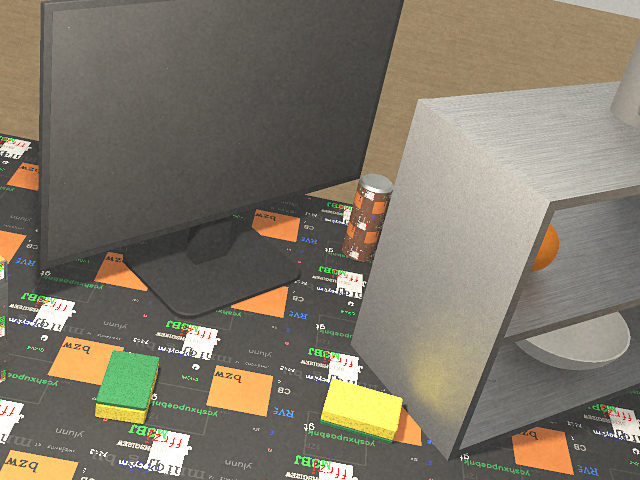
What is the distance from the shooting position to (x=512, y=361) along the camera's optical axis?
1.210 m

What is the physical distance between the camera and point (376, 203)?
1.298m

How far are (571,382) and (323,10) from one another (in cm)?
60.2

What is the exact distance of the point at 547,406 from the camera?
114.7 cm

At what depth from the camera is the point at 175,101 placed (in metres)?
1.055

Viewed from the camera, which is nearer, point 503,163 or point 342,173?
point 503,163

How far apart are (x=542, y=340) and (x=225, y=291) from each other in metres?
0.459

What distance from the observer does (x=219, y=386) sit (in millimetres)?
1081

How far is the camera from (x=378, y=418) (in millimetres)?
1052

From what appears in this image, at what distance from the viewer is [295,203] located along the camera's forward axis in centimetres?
146.9

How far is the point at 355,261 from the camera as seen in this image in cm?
136.1

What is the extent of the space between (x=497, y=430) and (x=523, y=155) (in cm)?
36.8

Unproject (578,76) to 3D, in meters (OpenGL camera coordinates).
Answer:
(1.242, 0.785, -4.203)

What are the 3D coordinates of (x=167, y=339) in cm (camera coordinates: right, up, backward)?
(-19.7, -12.9, -113.3)

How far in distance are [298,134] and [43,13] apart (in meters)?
0.442
